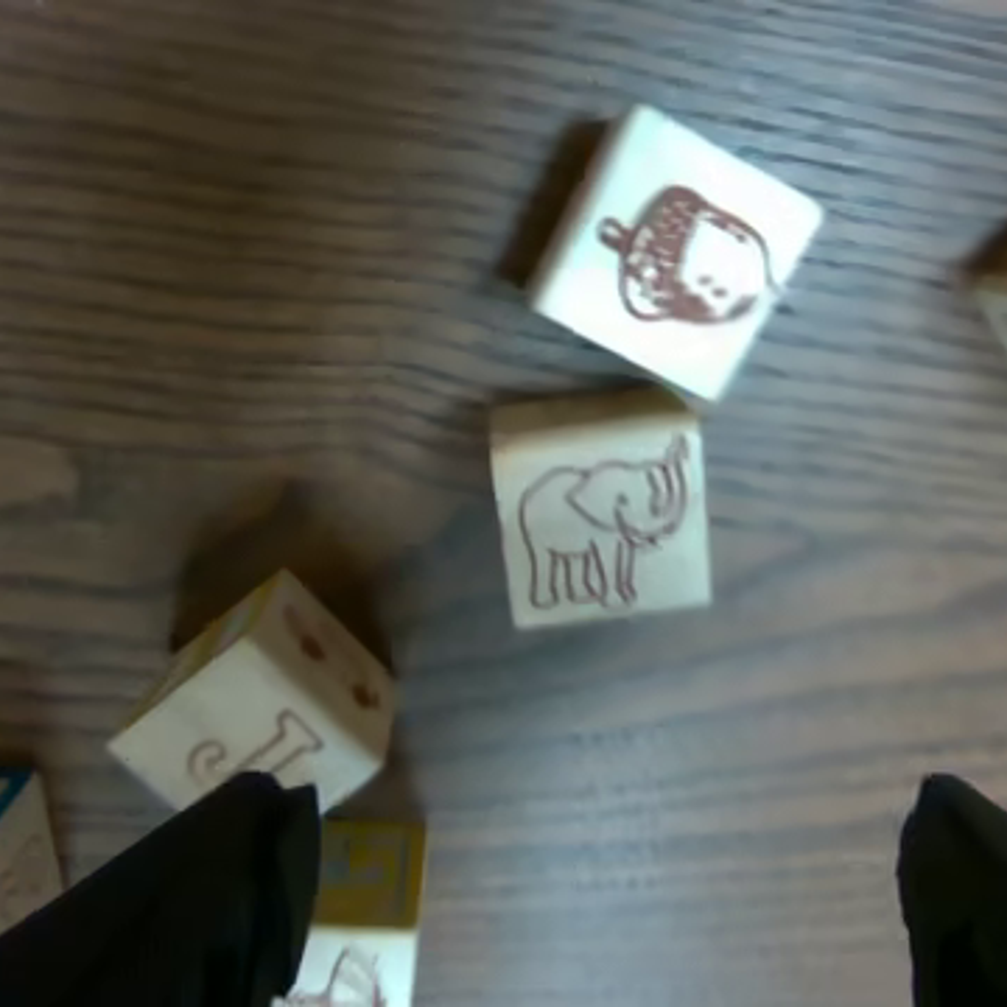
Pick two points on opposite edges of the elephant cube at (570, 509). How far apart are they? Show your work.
Physical size ≈ 3.0 cm
Opposite edges: (499, 518), (702, 493)
Apparent size = √((702 − 499)² + (518 − 493)²) = 205 px
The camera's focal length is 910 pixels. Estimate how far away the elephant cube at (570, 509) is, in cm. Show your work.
Distance from the camera = focal length × physical size / apparent size = 910 × 3.0 / 205 = 13.3 cm
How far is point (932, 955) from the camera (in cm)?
8.8
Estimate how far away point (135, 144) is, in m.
0.143
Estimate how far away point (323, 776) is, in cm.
14.1
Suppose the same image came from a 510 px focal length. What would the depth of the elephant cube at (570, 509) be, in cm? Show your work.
Distance from the camera = focal length × physical size / apparent size = 510 × 3.0 / 205 = 7.5 cm
